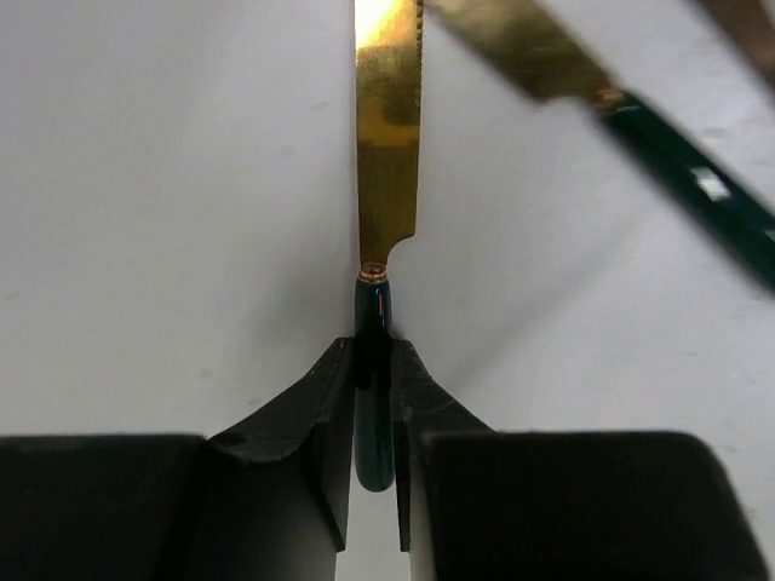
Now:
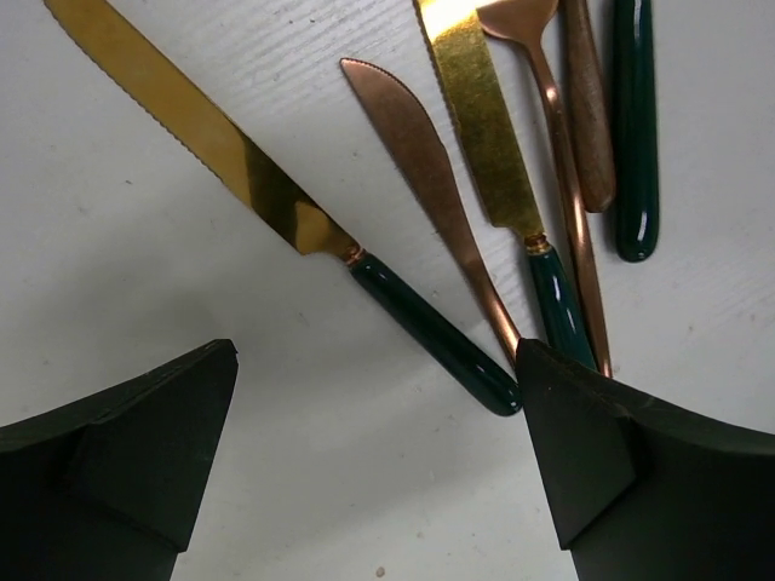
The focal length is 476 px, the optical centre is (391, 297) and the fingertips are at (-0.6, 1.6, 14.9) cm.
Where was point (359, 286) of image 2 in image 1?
[613, 139]
